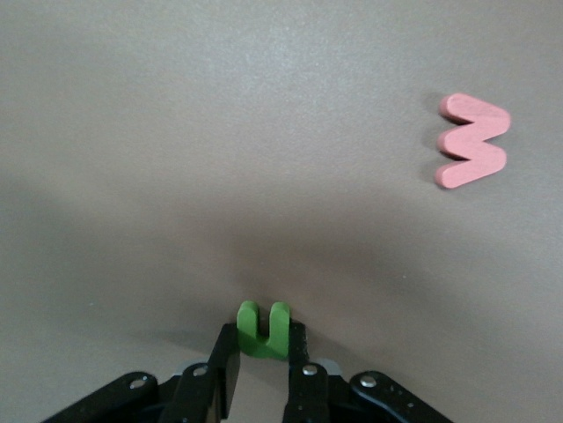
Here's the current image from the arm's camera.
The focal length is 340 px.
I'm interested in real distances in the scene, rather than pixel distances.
The distance from the point at column 257, row 58 to the point at column 469, row 335 is fifteen centimetres.
When the pink letter at column 472, row 152 and the point at column 469, row 335 are compared by camera distance, the farther is the point at column 469, row 335.
The green letter at column 279, row 333 appears at a camera distance of fifteen centimetres.
Seen from the camera, the point at column 361, row 56 lies at a depth of thirteen centimetres.
The point at column 175, row 217 has a depth from the camera of fifteen centimetres.
